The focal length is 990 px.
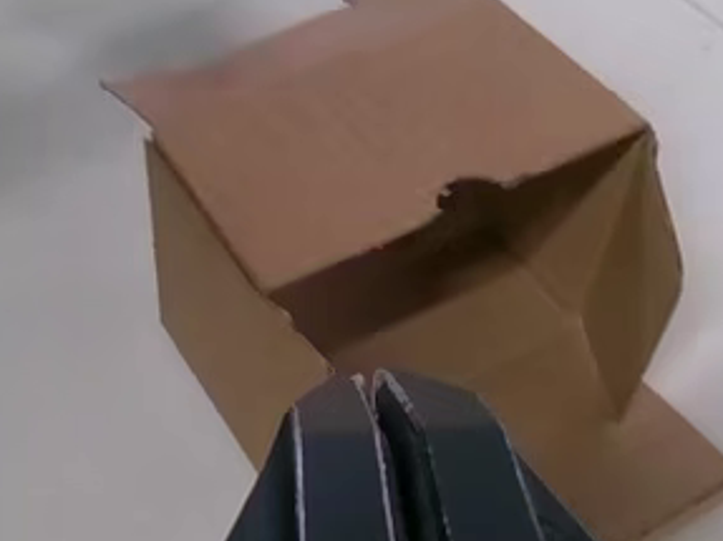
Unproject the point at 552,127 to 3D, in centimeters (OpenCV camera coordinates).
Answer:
(4.5, -3.4, 24.6)

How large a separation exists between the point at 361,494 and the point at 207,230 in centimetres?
16.8

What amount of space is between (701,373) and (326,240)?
12.0cm

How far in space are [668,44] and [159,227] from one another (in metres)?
0.218

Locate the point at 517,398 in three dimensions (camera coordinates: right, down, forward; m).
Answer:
(0.040, 0.034, 0.265)

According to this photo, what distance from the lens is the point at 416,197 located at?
230 mm

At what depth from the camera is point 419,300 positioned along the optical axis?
11.36 inches

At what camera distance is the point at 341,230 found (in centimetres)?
22.3

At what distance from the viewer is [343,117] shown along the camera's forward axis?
250 mm

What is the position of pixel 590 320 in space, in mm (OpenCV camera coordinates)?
(61, 14, 272)

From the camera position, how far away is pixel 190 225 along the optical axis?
241 mm

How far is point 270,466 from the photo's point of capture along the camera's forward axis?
2.90 inches

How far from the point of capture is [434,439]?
2.95 inches

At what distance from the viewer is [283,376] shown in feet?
0.724

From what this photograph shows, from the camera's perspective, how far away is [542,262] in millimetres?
287

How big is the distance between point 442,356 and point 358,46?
0.282ft
